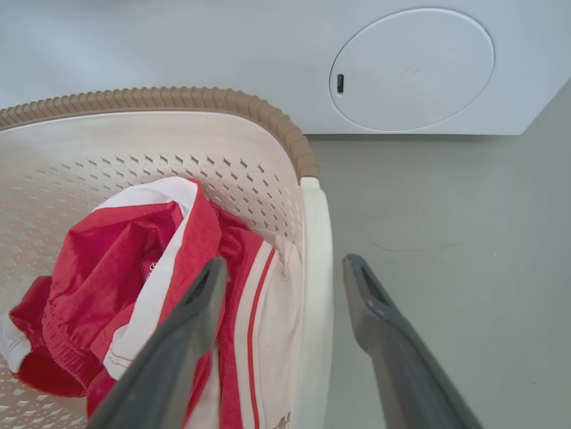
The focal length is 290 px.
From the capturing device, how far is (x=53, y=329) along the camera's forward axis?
19.1cm

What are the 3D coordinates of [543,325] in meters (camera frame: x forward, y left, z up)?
(0.234, -0.210, -0.090)

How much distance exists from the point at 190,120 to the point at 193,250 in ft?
0.262

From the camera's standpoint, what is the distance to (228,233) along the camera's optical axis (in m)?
0.204

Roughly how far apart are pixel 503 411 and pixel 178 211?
28.7 centimetres

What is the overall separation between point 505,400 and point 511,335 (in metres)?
0.050

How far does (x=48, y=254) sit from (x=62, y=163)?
0.105 meters

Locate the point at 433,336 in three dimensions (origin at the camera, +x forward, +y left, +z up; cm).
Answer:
(24.9, -12.6, -10.3)

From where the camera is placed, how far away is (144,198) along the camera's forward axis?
7.75 inches

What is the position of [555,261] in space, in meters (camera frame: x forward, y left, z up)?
(0.247, -0.230, -0.040)

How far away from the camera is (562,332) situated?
230mm

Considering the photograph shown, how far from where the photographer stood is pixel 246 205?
19.5cm

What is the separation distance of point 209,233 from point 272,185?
58 millimetres

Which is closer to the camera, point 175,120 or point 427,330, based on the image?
point 175,120

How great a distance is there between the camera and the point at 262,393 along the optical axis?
0.648ft

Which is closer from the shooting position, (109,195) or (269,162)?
(269,162)

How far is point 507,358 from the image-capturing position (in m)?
0.233

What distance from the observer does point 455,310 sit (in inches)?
9.90

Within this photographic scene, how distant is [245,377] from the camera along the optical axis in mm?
197

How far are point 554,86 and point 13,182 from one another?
362mm
